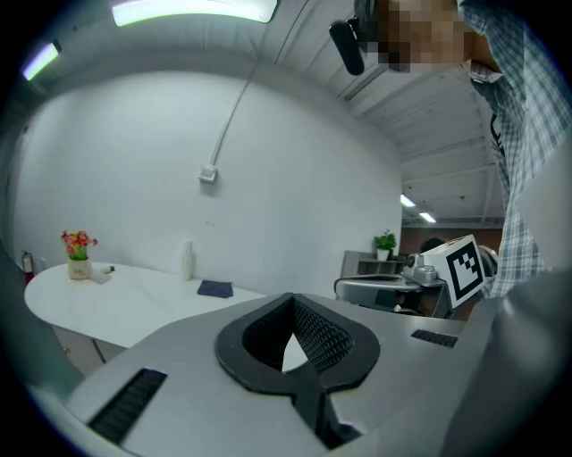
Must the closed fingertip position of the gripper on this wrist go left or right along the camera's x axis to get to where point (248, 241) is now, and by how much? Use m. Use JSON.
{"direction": "left", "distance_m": 0.233}

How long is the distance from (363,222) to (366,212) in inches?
3.89

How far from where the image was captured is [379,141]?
46.78 inches

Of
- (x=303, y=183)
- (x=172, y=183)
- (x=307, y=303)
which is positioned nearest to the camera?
(x=307, y=303)

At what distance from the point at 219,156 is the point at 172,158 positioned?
28.4 centimetres

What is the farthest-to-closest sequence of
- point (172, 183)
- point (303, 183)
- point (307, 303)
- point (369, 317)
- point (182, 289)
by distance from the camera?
point (303, 183)
point (172, 183)
point (182, 289)
point (307, 303)
point (369, 317)

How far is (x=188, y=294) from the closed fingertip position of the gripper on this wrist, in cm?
59.8

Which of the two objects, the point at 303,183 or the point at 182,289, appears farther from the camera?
the point at 303,183

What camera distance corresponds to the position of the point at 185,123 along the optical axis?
1.916 feet

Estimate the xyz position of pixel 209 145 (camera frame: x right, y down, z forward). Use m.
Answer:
(-0.465, -0.476, 0.651)

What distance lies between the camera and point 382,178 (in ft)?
3.81

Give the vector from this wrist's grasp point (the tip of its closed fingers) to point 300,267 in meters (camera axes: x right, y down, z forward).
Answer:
(0.066, 0.204, 0.726)

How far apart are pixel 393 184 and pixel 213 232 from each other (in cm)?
174.1

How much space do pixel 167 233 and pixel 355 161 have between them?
4.697 ft

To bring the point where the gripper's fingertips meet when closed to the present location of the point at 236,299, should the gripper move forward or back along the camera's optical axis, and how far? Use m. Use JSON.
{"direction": "forward", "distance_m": 0.431}

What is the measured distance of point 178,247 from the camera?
0.60m

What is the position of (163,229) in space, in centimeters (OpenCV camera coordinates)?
(-67.8, 1.5, 57.0)

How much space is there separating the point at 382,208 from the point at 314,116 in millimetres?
1020

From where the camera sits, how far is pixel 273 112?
779mm

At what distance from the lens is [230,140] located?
0.69 meters

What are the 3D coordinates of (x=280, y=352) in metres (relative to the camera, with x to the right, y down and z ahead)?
(-0.007, 0.092, 0.077)

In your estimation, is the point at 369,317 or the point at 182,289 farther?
the point at 182,289

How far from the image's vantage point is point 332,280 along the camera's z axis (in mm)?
921

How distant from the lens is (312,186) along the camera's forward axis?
0.87 m

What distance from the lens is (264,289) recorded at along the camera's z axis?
0.75 metres

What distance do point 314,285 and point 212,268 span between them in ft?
2.12
